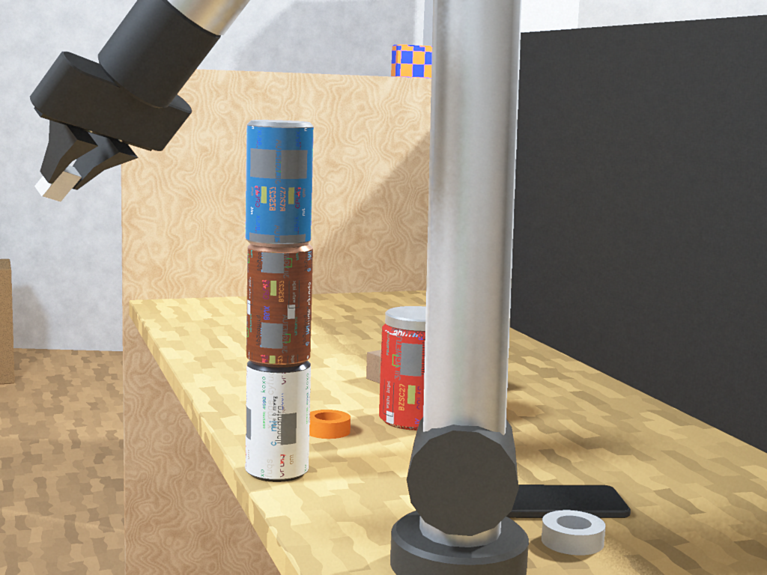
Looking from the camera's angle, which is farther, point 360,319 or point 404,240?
point 404,240

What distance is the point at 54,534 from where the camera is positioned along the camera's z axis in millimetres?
2634

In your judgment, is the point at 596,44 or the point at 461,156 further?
the point at 596,44

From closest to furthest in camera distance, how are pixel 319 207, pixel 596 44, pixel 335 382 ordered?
1. pixel 335 382
2. pixel 596 44
3. pixel 319 207

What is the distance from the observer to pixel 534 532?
1.004m

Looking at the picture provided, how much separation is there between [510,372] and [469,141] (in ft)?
2.600

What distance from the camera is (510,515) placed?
1.034m

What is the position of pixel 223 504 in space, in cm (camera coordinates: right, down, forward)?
(-31.4, 42.8, 211.7)

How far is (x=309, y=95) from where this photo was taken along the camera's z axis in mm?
2023

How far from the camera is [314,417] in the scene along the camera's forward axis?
1.264 m

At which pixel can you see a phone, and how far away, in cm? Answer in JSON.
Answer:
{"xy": [568, 500], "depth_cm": 106.4}

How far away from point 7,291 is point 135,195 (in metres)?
2.081

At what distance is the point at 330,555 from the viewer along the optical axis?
939 millimetres

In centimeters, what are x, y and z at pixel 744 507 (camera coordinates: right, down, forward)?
(36.4, 22.2, 108.5)

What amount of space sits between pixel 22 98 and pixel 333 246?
8.458 ft

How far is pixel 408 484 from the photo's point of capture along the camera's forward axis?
2.829 ft

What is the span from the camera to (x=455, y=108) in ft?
2.700

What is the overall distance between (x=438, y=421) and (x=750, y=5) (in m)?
3.808
